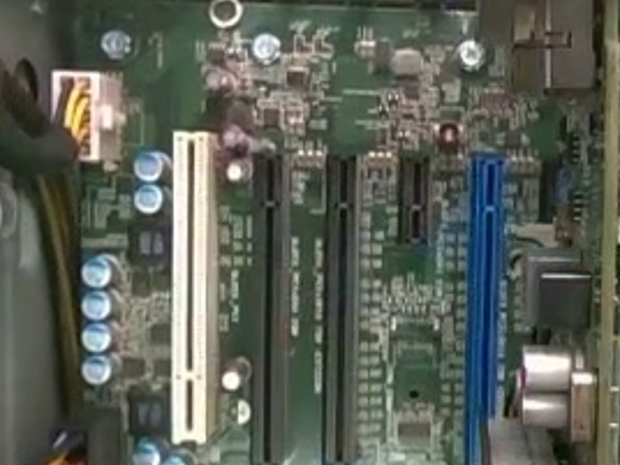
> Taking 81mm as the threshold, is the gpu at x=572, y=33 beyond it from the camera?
Yes
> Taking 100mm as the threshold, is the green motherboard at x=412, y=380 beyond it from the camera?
Yes
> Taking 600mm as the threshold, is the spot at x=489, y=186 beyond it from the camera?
No
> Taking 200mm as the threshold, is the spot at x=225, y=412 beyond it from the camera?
Yes
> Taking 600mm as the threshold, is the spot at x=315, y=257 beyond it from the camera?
No
